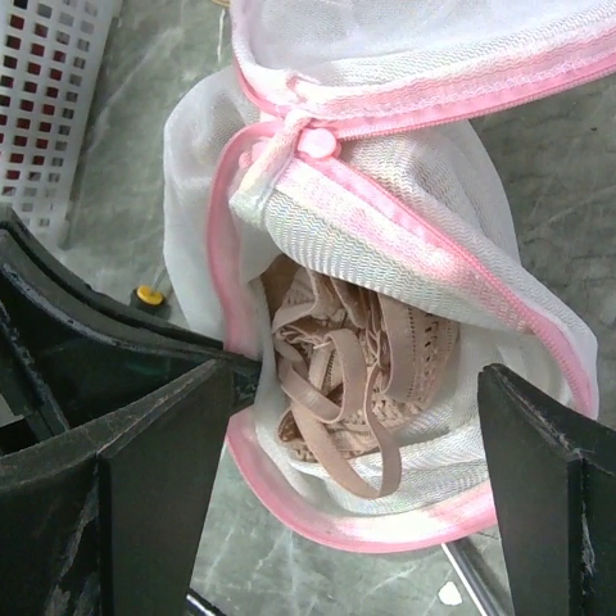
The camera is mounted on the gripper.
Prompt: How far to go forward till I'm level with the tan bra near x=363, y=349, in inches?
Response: 0.9 in

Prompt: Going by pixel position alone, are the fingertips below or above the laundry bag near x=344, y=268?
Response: below

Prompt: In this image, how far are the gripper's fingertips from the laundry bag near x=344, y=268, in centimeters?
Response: 2.9 cm

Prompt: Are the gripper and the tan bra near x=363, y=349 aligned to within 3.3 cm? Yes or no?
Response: yes

